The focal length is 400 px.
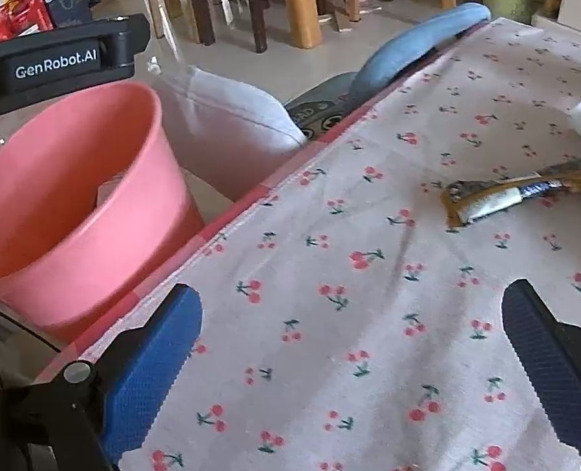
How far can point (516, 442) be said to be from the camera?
138mm

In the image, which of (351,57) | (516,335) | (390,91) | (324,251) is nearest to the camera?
(516,335)

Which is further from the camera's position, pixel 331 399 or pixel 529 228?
pixel 529 228

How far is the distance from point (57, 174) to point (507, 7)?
145.1 cm

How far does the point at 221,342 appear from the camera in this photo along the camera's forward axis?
20.3cm

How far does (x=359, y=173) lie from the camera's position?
25.6 centimetres

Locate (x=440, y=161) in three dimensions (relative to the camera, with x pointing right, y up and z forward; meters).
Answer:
(0.099, 0.048, 0.248)

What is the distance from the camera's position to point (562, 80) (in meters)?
0.28

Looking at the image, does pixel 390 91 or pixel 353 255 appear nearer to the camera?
pixel 353 255

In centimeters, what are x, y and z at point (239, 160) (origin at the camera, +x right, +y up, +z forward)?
(-4.5, 6.3, 33.7)

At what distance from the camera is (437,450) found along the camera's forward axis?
147 millimetres

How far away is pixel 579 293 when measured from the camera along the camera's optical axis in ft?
0.56

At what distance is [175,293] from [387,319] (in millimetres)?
117

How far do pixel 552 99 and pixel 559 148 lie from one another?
2.52 inches

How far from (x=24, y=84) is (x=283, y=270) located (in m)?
0.17

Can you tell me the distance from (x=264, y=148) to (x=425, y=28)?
19.9cm

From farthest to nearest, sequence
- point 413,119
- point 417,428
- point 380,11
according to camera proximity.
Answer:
point 380,11, point 413,119, point 417,428

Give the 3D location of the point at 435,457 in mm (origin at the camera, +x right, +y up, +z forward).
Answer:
(57, -99, 145)

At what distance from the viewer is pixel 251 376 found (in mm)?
188

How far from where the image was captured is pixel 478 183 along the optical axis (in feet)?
0.70

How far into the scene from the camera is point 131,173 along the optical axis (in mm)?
217

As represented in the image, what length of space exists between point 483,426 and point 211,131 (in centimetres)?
31.5
